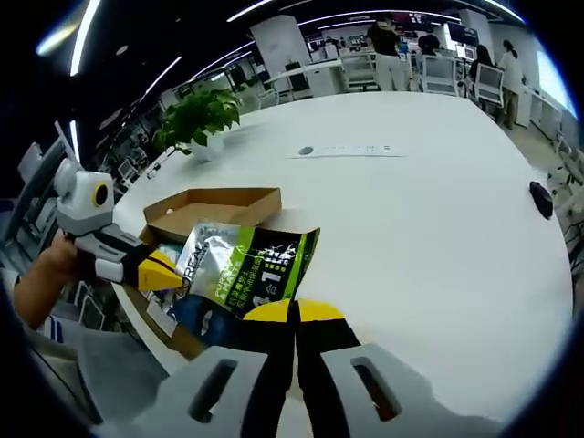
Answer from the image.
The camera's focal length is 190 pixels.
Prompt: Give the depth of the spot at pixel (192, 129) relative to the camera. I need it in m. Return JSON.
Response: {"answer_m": 0.574}

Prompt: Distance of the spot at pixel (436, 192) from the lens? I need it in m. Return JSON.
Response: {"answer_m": 0.278}

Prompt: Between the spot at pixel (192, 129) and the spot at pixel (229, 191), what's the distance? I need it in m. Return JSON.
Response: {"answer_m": 0.386}

